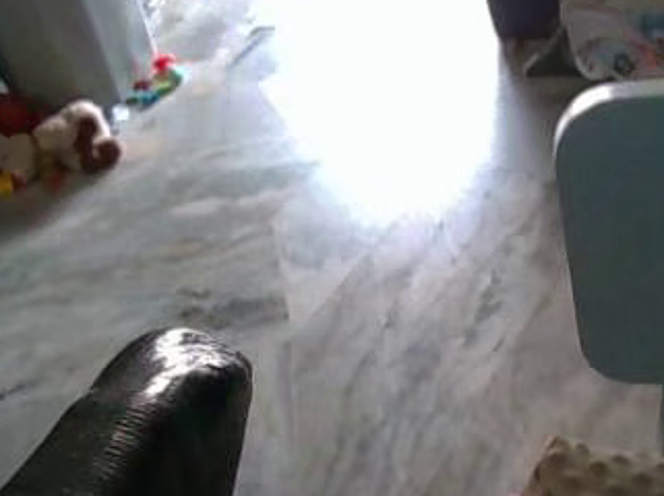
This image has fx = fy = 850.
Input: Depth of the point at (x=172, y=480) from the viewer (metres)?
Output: 0.079 m.
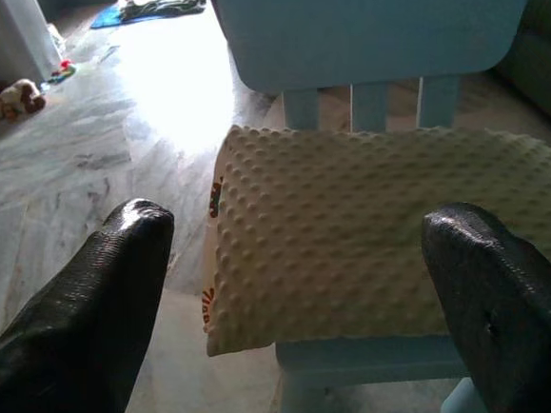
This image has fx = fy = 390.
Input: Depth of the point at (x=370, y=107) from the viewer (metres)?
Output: 0.509 m.
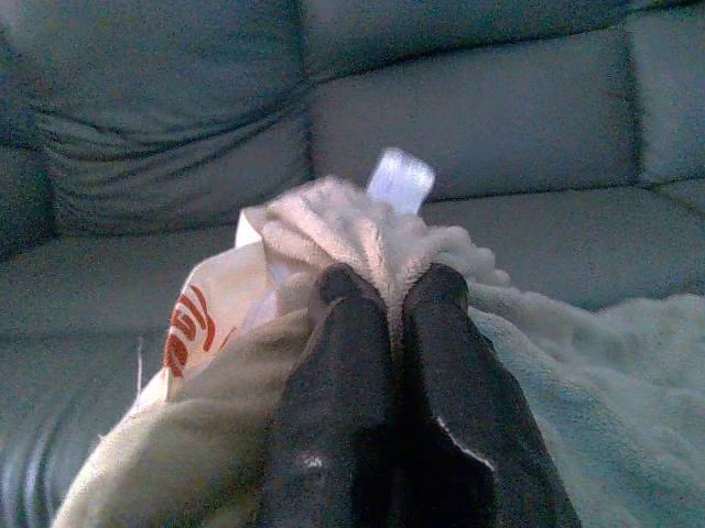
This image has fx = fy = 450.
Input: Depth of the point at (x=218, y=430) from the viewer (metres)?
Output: 0.073 m.
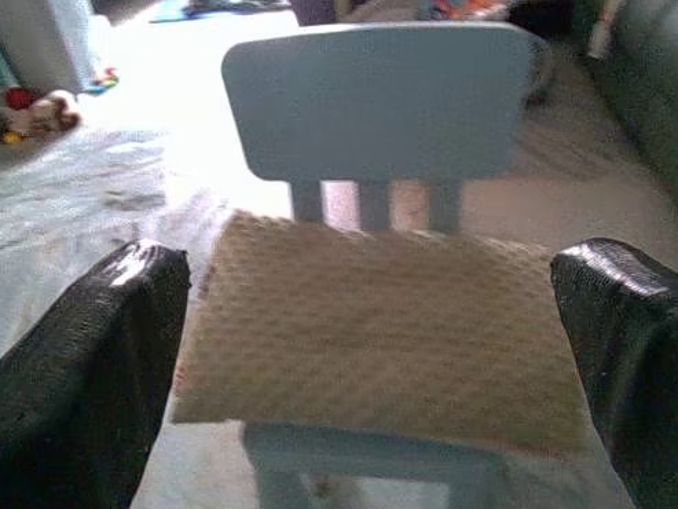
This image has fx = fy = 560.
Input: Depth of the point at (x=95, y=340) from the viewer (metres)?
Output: 0.068 m.
